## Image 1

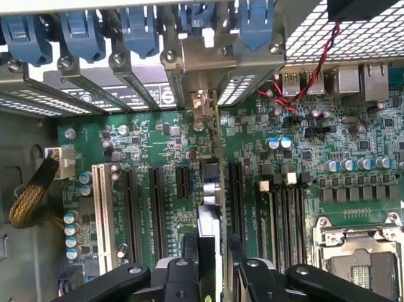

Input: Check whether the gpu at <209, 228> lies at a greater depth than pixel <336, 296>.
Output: yes
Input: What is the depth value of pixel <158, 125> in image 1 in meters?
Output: 0.216
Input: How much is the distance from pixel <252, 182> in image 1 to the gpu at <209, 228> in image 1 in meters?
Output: 0.083
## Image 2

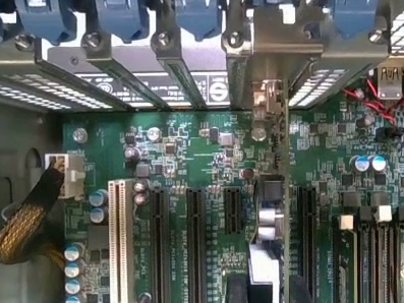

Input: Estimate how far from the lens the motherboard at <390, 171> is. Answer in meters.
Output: 0.215
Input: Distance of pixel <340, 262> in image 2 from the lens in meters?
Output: 0.216
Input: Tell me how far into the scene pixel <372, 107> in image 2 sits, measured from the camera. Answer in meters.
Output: 0.196
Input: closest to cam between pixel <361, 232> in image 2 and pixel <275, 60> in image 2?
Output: pixel <275, 60> in image 2
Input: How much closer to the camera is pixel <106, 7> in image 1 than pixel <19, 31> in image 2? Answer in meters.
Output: 0.049
